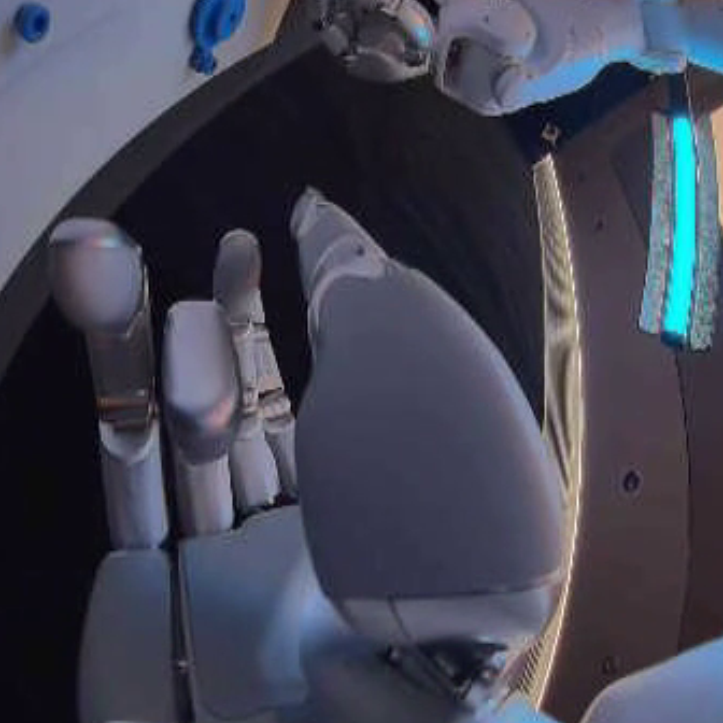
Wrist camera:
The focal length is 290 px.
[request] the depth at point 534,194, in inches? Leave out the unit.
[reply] 78.8
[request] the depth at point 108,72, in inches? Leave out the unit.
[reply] 3.9
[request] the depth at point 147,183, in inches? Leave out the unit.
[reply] 9.6
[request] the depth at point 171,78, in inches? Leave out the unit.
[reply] 6.4
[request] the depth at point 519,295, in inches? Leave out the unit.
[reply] 56.6
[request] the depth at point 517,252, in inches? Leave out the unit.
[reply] 60.0
